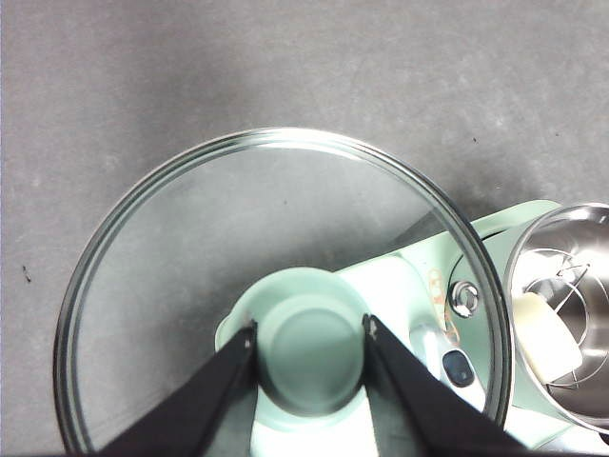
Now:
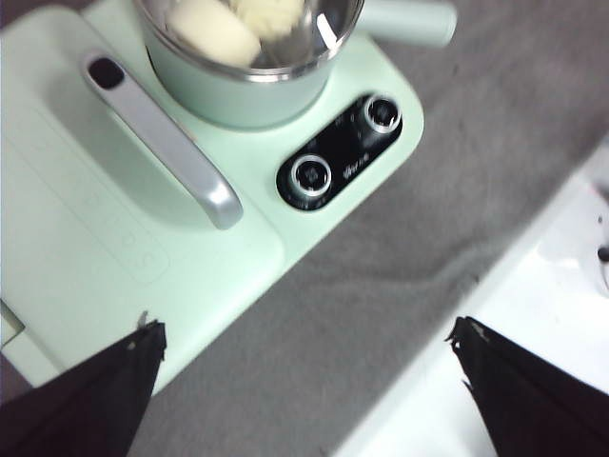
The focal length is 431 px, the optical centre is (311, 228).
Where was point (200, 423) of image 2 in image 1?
out of view
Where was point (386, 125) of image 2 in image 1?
out of view
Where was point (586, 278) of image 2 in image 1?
out of view
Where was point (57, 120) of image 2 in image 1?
hidden
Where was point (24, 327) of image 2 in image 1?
out of view
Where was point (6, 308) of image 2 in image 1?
out of view
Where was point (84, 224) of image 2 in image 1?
out of view
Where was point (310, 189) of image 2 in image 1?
out of view
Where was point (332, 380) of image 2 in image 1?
out of view
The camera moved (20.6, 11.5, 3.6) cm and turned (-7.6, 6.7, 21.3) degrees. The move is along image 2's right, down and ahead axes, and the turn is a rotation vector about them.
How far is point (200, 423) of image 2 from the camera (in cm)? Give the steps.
Same point in image 1: out of view, so can't triangulate
Depth ~ 36.4 cm
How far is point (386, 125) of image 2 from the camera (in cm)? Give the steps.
Same point in image 1: out of view, so can't triangulate
Depth ~ 36.4 cm
